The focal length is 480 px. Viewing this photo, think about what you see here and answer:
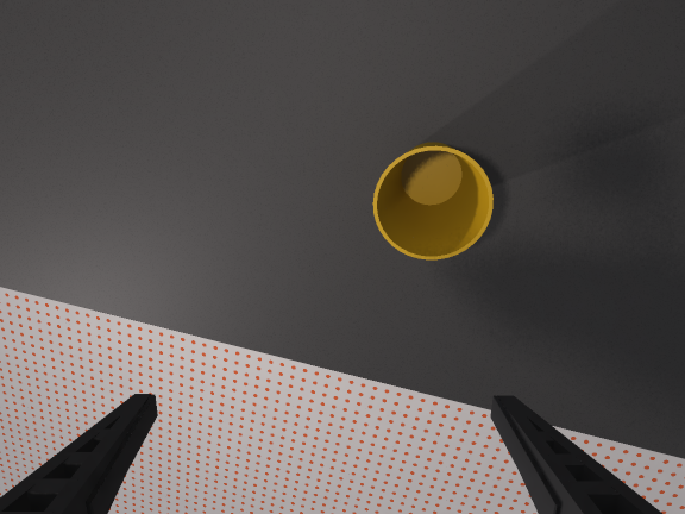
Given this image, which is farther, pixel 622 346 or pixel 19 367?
pixel 19 367

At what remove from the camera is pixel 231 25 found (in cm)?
43.4

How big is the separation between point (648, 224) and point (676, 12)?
0.561 ft

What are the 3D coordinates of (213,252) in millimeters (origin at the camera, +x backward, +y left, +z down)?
(-526, 143, -5)

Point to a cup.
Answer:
(433, 201)

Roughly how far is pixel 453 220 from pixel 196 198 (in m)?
0.267

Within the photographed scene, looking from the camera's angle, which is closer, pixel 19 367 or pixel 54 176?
pixel 54 176

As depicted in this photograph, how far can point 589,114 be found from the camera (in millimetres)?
416

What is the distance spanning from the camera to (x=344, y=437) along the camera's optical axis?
1.748 meters

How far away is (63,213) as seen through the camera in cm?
53.9

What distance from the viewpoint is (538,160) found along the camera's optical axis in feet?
1.431

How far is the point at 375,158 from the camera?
1.505 ft

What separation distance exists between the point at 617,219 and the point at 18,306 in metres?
1.999

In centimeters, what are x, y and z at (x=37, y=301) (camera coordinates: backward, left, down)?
(-174.6, 114.0, 16.7)

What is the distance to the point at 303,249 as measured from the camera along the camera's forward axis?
1.662 ft

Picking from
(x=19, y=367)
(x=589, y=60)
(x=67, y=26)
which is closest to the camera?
(x=589, y=60)

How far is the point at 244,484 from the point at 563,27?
198.9 centimetres

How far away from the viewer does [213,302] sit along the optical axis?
21.71 inches
